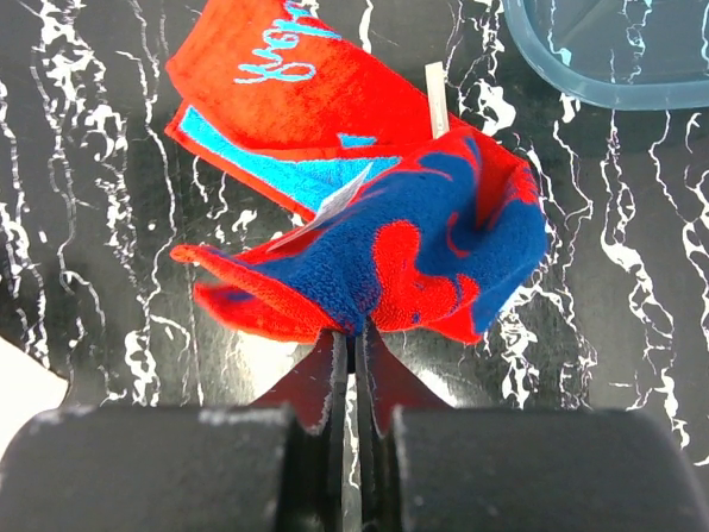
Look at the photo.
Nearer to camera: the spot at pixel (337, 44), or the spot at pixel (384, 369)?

spot at pixel (384, 369)

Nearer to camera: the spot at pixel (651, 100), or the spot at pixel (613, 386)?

spot at pixel (651, 100)

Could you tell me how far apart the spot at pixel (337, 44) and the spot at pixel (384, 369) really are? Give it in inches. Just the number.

12.2

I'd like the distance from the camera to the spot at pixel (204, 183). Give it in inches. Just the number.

14.7

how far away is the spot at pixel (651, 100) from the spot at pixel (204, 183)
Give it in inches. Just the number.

12.5

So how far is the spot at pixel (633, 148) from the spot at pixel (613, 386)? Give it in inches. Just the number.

6.8

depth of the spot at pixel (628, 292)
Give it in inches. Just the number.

13.1

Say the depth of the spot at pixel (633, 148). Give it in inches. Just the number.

12.9

